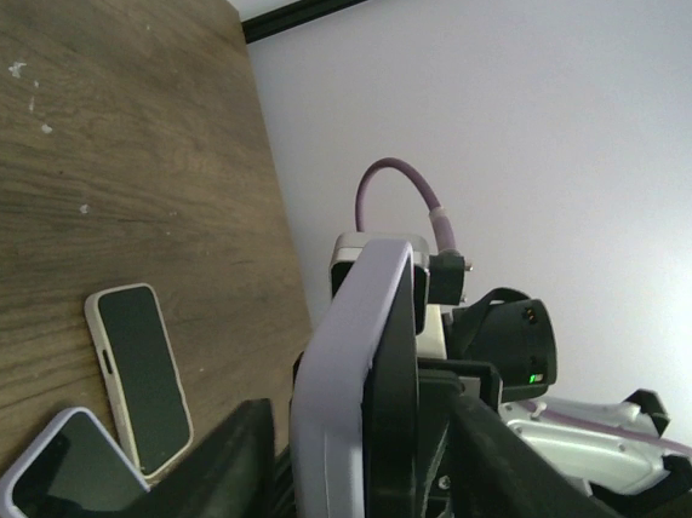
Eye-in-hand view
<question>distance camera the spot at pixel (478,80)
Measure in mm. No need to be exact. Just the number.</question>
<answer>802</answer>
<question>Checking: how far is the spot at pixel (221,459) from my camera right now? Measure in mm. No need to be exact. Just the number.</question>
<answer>67</answer>
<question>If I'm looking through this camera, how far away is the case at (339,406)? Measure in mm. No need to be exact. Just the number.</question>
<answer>67</answer>
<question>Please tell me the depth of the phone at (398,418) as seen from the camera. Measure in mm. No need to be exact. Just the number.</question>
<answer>71</answer>
